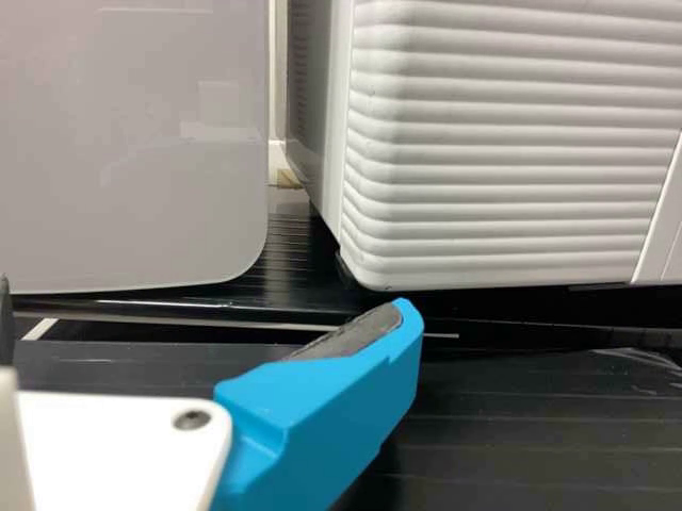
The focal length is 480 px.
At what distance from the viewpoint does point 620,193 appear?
0.812ft

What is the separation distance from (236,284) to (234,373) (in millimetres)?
82

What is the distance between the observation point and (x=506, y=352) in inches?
11.28

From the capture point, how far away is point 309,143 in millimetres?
362

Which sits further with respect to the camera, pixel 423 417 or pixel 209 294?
pixel 209 294

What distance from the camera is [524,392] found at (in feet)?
0.83

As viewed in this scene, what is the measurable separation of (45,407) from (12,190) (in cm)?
22.0

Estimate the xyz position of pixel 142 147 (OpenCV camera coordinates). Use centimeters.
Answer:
(-10.3, -5.6, 25.1)

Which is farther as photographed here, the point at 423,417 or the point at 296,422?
the point at 423,417

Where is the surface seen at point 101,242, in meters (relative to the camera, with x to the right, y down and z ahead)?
(-0.134, -0.007, 0.270)

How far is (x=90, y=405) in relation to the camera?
7.5cm

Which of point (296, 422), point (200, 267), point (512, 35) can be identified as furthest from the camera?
point (200, 267)

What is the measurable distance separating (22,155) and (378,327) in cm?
21.8

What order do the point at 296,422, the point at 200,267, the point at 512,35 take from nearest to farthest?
the point at 296,422 < the point at 512,35 < the point at 200,267

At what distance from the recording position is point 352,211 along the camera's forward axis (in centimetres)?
25.4

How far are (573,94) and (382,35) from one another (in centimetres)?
9.3

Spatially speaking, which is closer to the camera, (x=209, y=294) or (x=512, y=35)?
(x=512, y=35)

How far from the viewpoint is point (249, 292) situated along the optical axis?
31.3 centimetres

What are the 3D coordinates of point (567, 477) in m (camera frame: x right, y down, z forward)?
(0.095, 0.093, 0.202)

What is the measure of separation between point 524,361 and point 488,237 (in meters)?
0.08

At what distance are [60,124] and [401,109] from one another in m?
0.17

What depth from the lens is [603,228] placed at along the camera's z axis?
0.840 feet

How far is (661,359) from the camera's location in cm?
29.3
